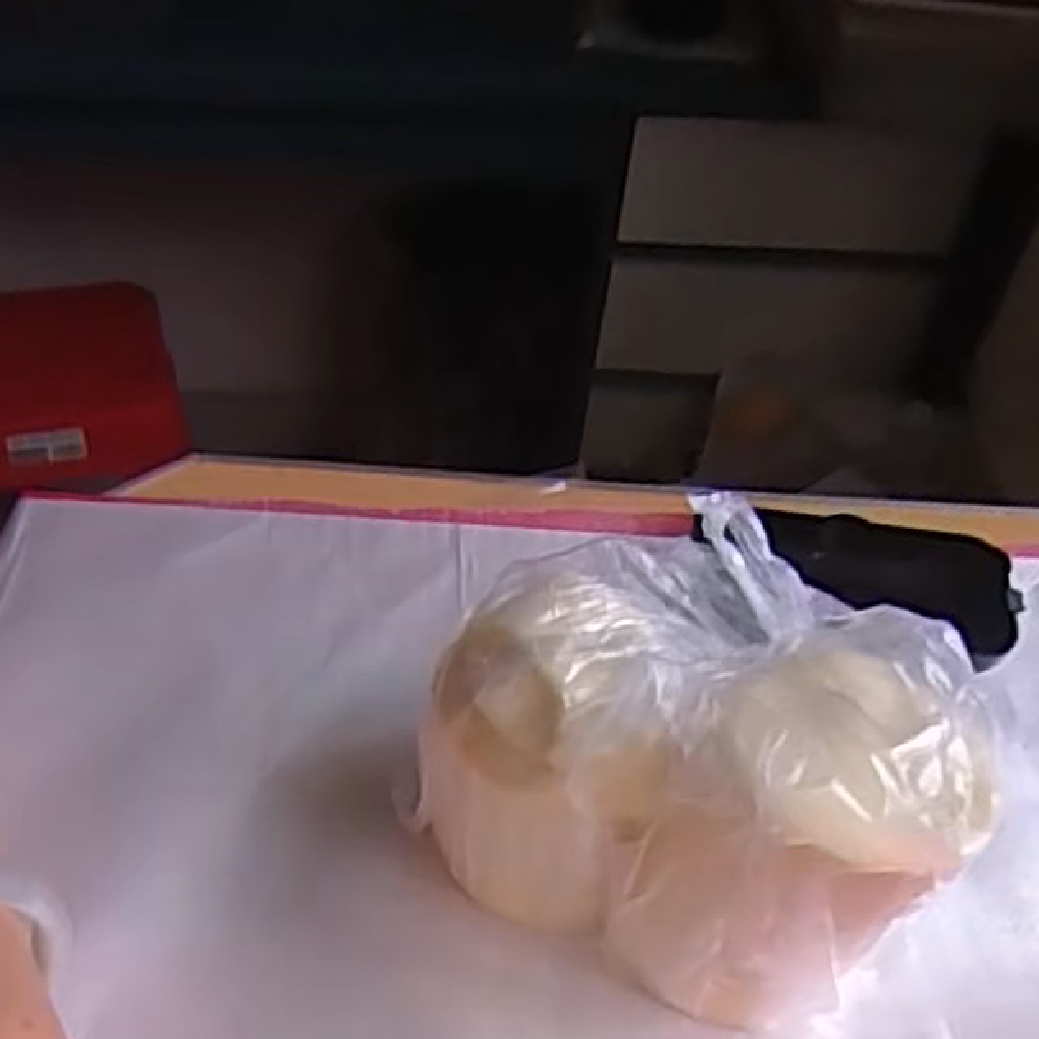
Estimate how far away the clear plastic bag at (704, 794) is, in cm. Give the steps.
Endpoints: (465, 616), (929, 894)
Physical size ≈ 14.8 cm
Size in pixels = √((929 - 465)² + (894 - 616)²) = 541 px
Focal length ≈ 1200 px
Distance from the camera = focal length · physical size / size in pixels = 1200 · 14.8 / 541 = 32.8 cm
